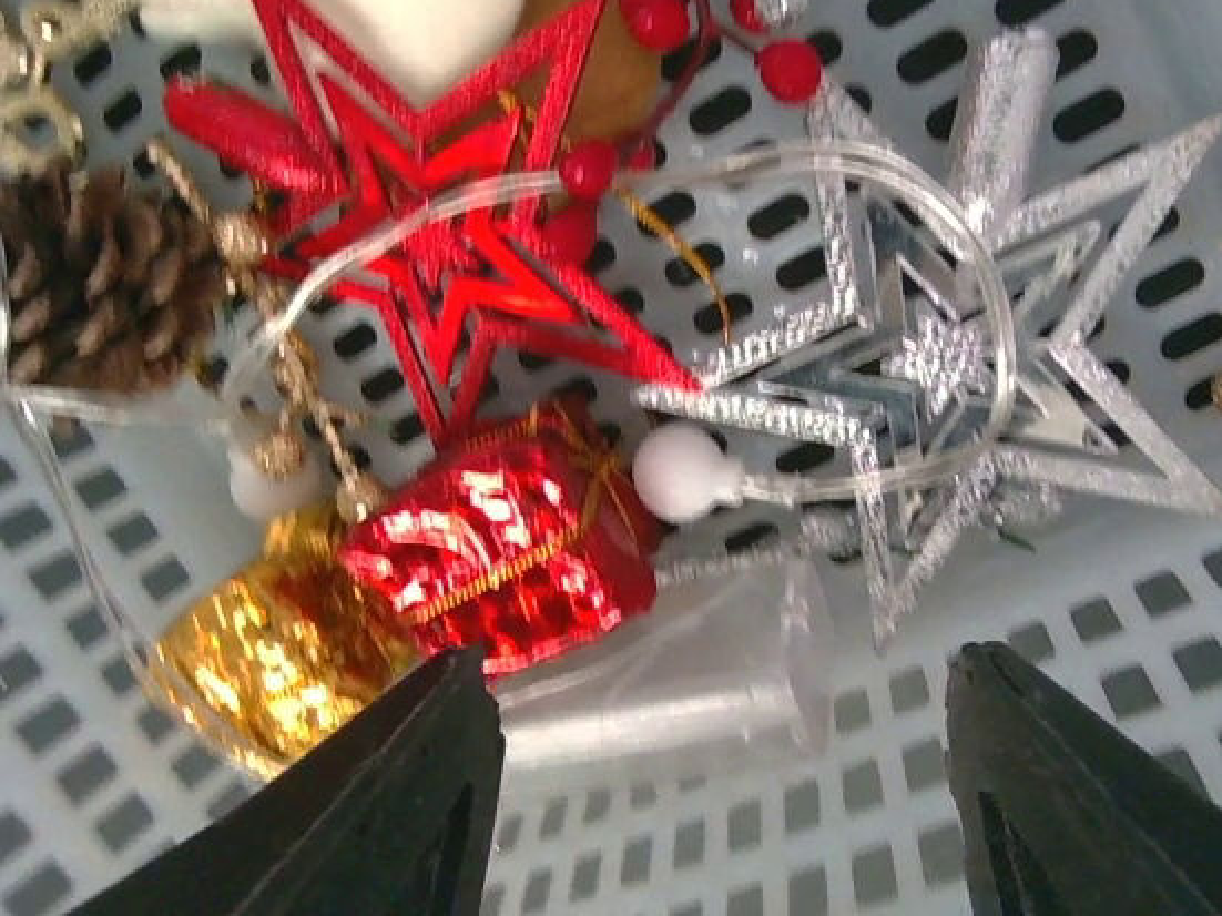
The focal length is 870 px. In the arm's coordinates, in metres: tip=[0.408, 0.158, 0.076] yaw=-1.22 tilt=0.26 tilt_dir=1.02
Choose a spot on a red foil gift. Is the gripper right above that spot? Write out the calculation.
Red foil gift: pixel (515, 548)
Spot straight below the gripper: (781, 483)
Error right in the image ≈ -0.039 m
Error up in the image ≈ -0.003 m
Image right, in the arm's axes = (cos(yaw), sin(yaw)) = (cos(-1.22), sin(-1.22)) = (0.344, -0.939)
Image up, in the arm's axes = (-sin(yaw), cos(yaw)) = (0.939, 0.344)
Move = error right × image right + error up × image up = -0.039 × (0.344, -0.939) + (-0.003) × (0.939, 0.344) = (-0.016, 0.036) m
Goal = tip + move = (0.408, 0.158) + (-0.016, 0.036) = (0.392, 0.194) m
Distance to move = √((-0.016)² + 0.036²) = 0.039 m
Lined up (within 0.02 m)? 0.039 ≥ 0.02, so no
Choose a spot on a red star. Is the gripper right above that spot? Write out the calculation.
Red star: pixel (391, 156)
Spot straight below the gripper: (781, 483)
Error right in the image ≈ -0.057 m
Error up in the image ≈ 0.058 m
Image right, in the arm's axes = (cos(yaw), sin(yaw)) = (cos(-1.22), sin(-1.22)) = (0.344, -0.939)
Image up, in the arm's axes = (-sin(yaw), cos(yaw)) = (0.939, 0.344)
Move = error right × image right + error up × image up = -0.057 × (0.344, -0.939) + 0.058 × (0.939, 0.344) = (0.035, 0.073) m
Goal = tip + move = (0.408, 0.158) + (0.035, 0.073) = (0.443, 0.231) m
Distance to move = √(0.035² + 0.073²) = 0.081 m
Lined up (within 0.02 m)? 0.081 ≥ 0.02, so no
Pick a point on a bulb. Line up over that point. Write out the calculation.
Bulb: pixel (681, 473)
Spot straight below the gripper: (781, 483)
Error right in the image ≈ -0.017 m
Error up in the image ≈ 0.004 m
Image right, in the arm's axes = (cos(yaw), sin(yaw)) = (cos(-1.22), sin(-1.22)) = (0.344, -0.939)
Image up, in the arm's axes = (-sin(yaw), cos(yaw)) = (0.939, 0.344)
Move = error right × image right + error up × image up = -0.017 × (0.344, -0.939) + 0.004 × (0.939, 0.344) = (-0.002, 0.017) m
Goal = tip + move = (0.408, 0.158) + (-0.002, 0.017) = (0.406, 0.175) m
Distance to move = √((-0.002)² + 0.017²) = 0.017 m
Already lined up (within 0.02 m)? 0.017 < 0.02, so yes
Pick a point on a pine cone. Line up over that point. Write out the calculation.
Pine cone: pixel (116, 267)
Spot straight below the gripper: (781, 483)
Error right in the image ≈ -0.104 m
Error up in the image ≈ 0.042 m
Image right, in the arm's axes = (cos(yaw), sin(yaw)) = (cos(-1.22), sin(-1.22)) = (0.344, -0.939)
Image up, in the arm's axes = (-sin(yaw), cos(yaw)) = (0.939, 0.344)
Move = error right × image right + error up × image up = -0.104 × (0.344, -0.939) + 0.042 × (0.939, 0.344) = (0.004, 0.112) m
Goal = tip + move = (0.408, 0.158) + (0.004, 0.112) = (0.412, 0.270) m
Distance to move = √(0.004² + 0.112²) = 0.112 m
Already lined up (within 0.02 m)? 0.112 ≥ 0.02, so no
